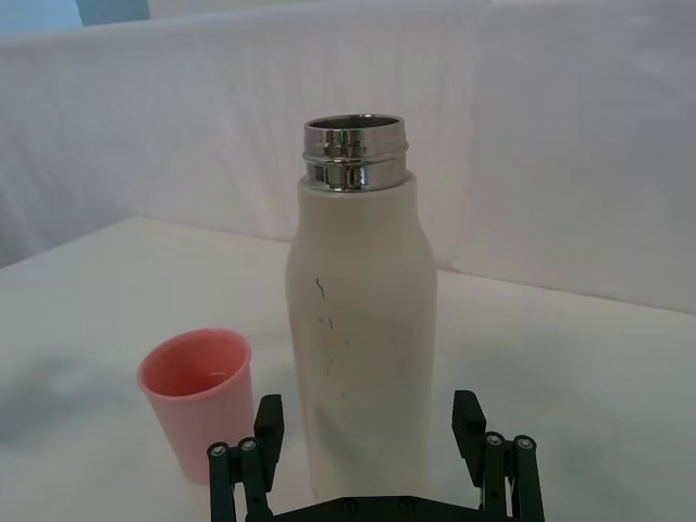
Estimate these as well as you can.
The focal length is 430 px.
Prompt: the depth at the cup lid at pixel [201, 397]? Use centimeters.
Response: Looking through the camera, the cup lid at pixel [201, 397] is about 23.8 centimeters away.

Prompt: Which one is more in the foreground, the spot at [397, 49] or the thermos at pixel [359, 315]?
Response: Looking at the spot at [397, 49] and the thermos at pixel [359, 315], the camera sits closer to the thermos at pixel [359, 315].

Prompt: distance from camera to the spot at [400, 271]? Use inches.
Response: Along the camera's viewing axis, the spot at [400, 271] is 6.7 inches out.

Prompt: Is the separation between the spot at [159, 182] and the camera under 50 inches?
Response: Yep.

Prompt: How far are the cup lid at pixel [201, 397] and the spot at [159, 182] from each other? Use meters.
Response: The direct distance between the cup lid at pixel [201, 397] and the spot at [159, 182] works out to 0.558 meters.

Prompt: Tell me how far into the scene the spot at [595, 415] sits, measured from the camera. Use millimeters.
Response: The spot at [595, 415] sits 317 millimeters from the camera.

